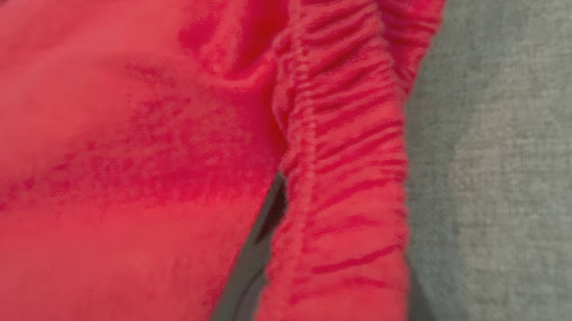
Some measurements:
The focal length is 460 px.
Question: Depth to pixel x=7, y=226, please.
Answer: 12.1 centimetres.

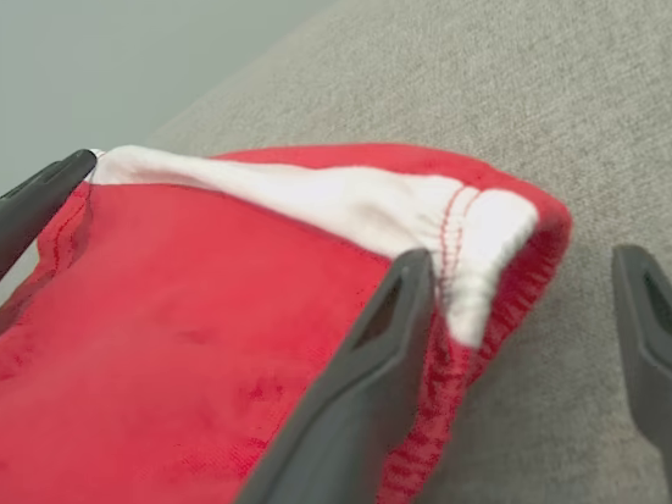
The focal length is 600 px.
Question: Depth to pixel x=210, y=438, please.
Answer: 15.9 centimetres.

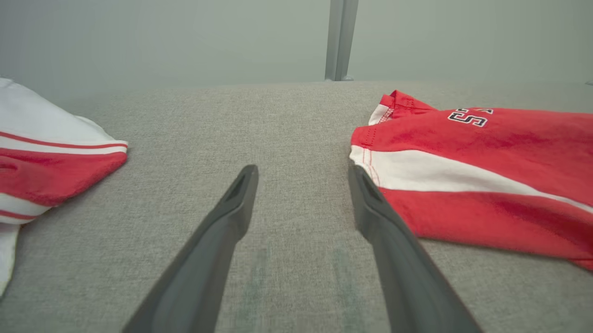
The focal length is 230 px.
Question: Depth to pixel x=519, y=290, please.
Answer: 12.7 centimetres.

